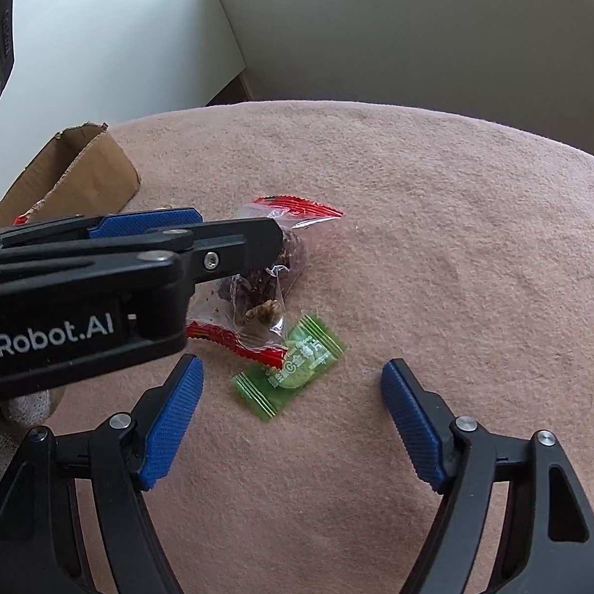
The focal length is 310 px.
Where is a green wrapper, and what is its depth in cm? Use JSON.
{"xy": [266, 389], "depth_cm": 12.6}
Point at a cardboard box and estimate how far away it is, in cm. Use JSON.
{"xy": [82, 173], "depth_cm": 17.6}
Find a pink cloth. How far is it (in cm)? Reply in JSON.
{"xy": [489, 256], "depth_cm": 12.8}
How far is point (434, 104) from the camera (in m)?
0.538
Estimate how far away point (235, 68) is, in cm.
60.2
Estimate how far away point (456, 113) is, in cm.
52.9
